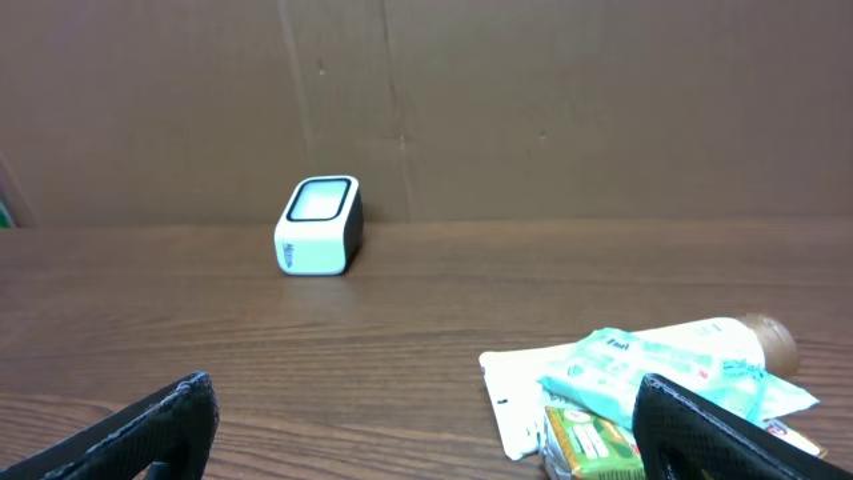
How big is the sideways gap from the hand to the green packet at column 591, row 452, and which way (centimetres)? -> 8.7 cm right, approximately.
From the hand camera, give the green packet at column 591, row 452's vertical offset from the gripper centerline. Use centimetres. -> Approximately 12.3 cm down.
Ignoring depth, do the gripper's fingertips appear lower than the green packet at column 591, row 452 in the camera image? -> No.
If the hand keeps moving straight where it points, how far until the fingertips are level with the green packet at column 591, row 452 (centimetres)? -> Something like 8.5 cm.
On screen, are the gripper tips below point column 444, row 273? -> Yes.
